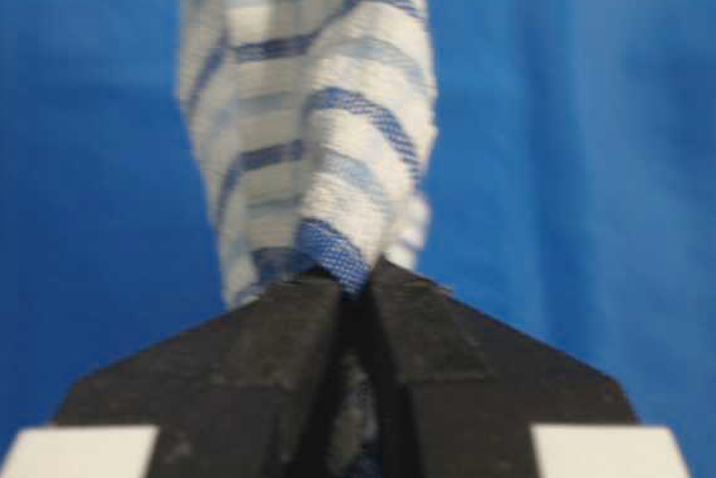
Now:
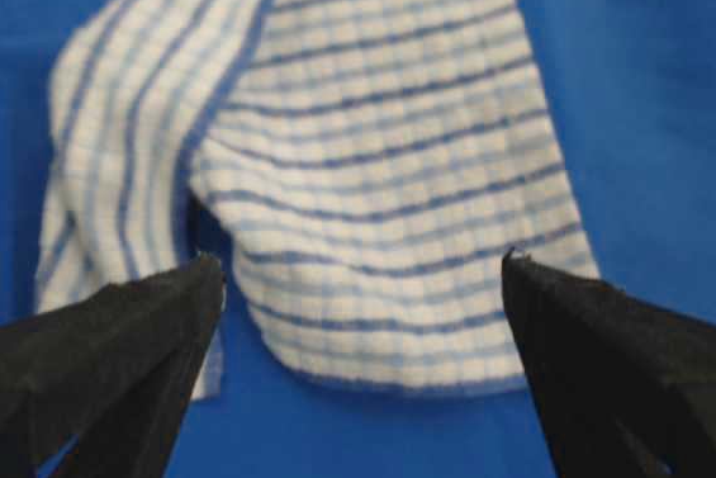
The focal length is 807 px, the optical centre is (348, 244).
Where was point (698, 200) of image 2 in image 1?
[693, 256]
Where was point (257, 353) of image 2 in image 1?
hidden
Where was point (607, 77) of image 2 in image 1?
[621, 144]
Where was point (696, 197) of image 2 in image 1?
[691, 253]
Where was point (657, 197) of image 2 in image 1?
[658, 251]
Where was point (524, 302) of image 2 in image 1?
on the gripper
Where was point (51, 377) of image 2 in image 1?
on the gripper
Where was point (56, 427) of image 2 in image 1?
on the gripper
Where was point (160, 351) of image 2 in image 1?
on the gripper
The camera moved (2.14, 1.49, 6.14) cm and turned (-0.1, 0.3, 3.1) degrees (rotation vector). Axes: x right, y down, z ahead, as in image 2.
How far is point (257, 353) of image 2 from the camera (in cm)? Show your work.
Match in image 1: hidden, so can't triangulate
Depth ≈ 34.5 cm
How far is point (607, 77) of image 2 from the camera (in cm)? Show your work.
Match in image 1: (621, 144)
Lens distortion: small
With the camera's turn undone = (621, 144) rotated by (0.1, -0.3, -3.1) degrees = (611, 128)
Shift in y = 128 − 77 = 51 px
Pixels from centre = 128 − 244 = -116 px
Depth = (focal length × move down − pixels from centre × move ahead) ÷ shift = (807 × 1.49 − (-116) × 6.14) ÷ 51 = (1202.43 − (-712.24)) ÷ 51 = 1914.67 ÷ 51 = 37.5 cm
